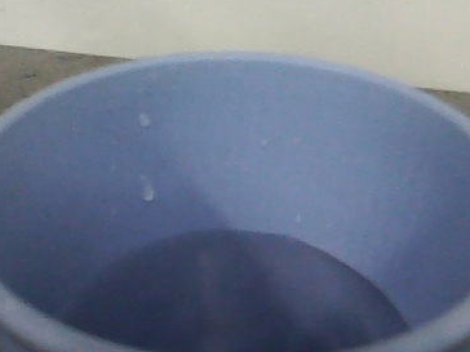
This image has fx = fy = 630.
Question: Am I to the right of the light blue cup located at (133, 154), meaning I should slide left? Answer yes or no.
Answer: Yes

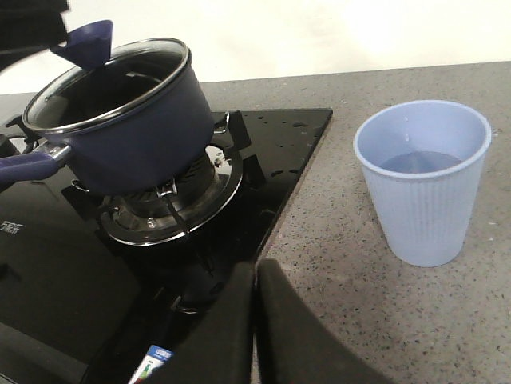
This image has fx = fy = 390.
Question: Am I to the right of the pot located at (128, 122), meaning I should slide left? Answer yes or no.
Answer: Yes

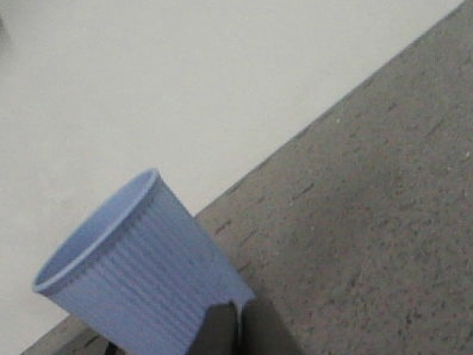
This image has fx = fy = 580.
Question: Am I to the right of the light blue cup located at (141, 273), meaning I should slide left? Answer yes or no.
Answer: Yes

